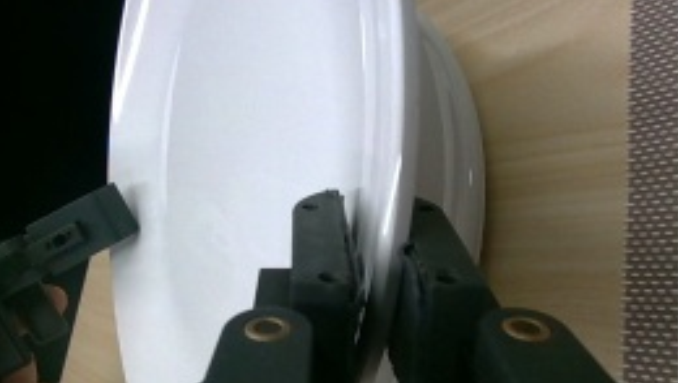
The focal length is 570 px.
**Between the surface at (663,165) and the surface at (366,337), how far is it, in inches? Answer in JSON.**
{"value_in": 4}

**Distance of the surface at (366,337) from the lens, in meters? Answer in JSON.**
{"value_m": 0.08}

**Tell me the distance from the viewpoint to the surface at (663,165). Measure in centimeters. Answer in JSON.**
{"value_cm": 14}

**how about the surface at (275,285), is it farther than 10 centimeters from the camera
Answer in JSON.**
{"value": false}

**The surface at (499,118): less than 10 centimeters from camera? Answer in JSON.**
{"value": false}

